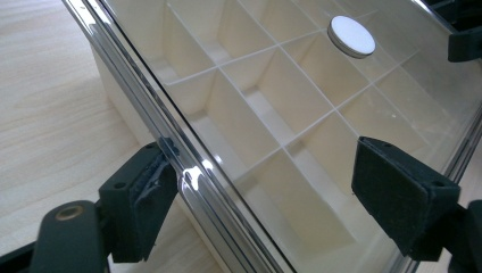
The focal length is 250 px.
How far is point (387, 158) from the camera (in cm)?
8.0
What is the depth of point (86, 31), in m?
0.096
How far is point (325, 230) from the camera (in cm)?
14.6
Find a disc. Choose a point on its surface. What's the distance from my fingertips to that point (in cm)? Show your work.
Where the fingertips would meet: at (262, 153), depth ~ 11.4 cm
Disc: at (350, 35), depth ~ 16.4 cm
Forward = object depth - fingertip depth = 16.4 - 11.4 = 5.0 cm
Right of the fingertips ~ 6.3 cm
Down from the fingertips ~ -7.5 cm
Distance = sqrt(forward**2 + right**2 + down**2) = sqrt(5.0**2 + 6.3**2 + (-7.5)**2) = 11.0 cm
